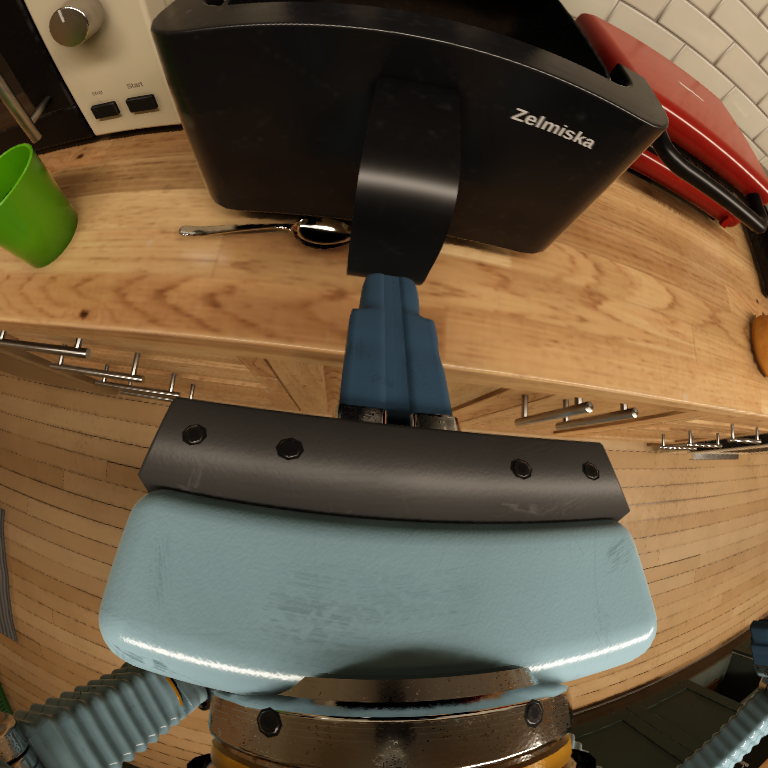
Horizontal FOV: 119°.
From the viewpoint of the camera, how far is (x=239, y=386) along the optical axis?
668mm

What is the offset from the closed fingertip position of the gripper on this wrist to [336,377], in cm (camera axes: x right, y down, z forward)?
(-7.1, 2.3, 39.5)

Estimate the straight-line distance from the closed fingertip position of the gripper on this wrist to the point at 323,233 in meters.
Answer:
0.139

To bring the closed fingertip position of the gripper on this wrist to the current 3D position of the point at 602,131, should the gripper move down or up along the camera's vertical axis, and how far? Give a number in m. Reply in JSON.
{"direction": "up", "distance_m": 0.088}

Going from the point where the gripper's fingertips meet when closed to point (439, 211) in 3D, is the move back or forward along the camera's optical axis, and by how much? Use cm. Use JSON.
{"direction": "back", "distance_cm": 2.6}

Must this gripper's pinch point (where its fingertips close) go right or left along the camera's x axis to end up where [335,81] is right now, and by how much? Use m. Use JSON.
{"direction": "left", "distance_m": 0.022}

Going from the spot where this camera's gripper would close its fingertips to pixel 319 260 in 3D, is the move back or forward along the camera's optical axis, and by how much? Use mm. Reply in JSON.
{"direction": "forward", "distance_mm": 104}

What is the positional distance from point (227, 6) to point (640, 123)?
19.8cm

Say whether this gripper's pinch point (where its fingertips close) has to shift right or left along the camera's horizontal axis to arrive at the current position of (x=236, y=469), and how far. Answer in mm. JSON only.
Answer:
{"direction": "left", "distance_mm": 25}

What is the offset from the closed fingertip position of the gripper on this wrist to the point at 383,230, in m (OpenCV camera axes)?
(-0.001, -0.025, -0.019)

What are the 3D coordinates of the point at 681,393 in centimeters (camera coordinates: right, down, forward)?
(29.1, 0.9, 28.2)

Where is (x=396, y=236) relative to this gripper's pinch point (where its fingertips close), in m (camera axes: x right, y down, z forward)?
(0.004, -0.024, -0.016)

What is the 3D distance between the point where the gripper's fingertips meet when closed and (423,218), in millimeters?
39

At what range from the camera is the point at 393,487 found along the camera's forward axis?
2.35 inches

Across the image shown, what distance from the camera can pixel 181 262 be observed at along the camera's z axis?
0.786ft

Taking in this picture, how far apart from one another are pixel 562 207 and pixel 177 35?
224 mm

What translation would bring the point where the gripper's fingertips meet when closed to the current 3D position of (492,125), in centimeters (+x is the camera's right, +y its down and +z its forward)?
(5.1, -9.0, -0.9)

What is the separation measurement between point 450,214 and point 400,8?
317mm

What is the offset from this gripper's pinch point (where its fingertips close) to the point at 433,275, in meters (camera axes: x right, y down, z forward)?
(0.036, -0.047, 0.114)

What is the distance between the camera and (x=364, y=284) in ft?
0.439
